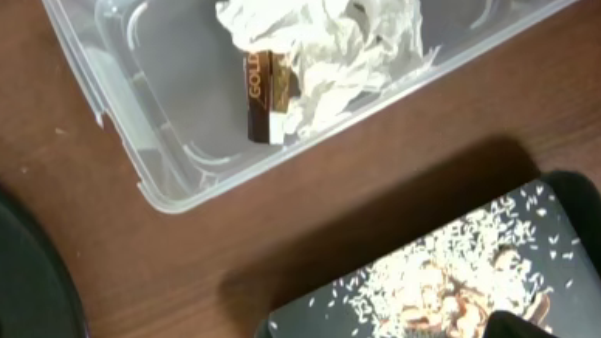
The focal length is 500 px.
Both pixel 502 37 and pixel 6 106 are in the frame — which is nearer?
pixel 502 37

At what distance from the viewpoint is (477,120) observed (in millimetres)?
415

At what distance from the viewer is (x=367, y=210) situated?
1.356 ft

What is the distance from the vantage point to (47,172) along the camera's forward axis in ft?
1.318

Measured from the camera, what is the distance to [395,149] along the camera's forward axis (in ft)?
1.355

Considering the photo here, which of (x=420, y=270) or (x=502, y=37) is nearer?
(x=502, y=37)

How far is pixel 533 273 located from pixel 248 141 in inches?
9.60

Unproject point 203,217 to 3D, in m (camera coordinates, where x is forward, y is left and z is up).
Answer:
(0.408, 0.080, -0.040)

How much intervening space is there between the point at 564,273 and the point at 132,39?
0.388 metres

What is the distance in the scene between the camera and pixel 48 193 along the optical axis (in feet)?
1.319

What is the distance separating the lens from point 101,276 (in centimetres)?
40.6

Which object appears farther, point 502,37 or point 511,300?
point 511,300

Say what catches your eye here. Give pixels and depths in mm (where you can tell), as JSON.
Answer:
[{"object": "crumpled napkin", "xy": [344, 5], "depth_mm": 384}, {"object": "clear tub", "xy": [149, 28]}, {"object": "brown wrapper", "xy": [264, 90], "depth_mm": 369}]

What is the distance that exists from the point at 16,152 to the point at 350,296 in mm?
302

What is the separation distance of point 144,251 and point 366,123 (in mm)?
209

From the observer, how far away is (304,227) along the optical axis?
41.2 cm

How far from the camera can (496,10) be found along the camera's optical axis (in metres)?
0.410

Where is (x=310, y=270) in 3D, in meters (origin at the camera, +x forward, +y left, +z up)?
(0.413, -0.007, -0.081)
